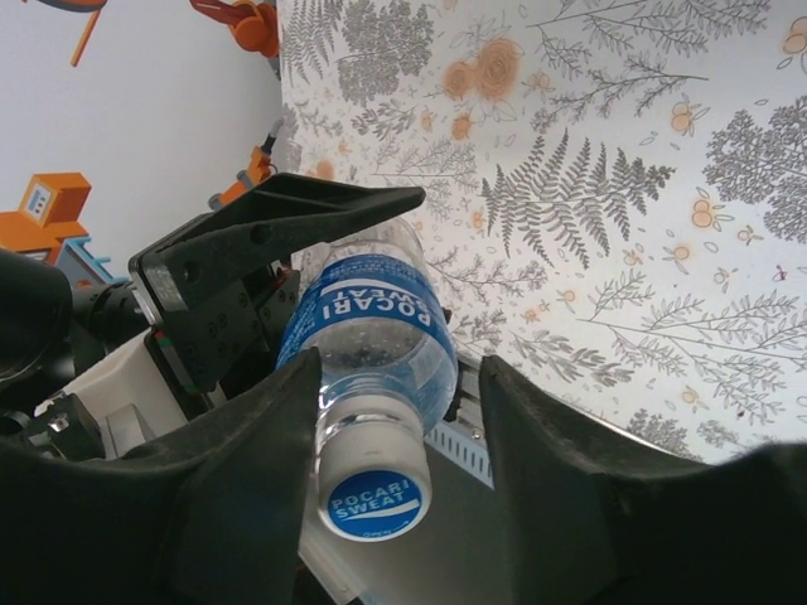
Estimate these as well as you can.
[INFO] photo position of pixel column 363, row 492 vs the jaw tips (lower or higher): lower
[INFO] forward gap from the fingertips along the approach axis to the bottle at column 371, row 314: 0.6 inches
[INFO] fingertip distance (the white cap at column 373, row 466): 1.4 inches
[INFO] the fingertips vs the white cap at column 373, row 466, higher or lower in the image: higher
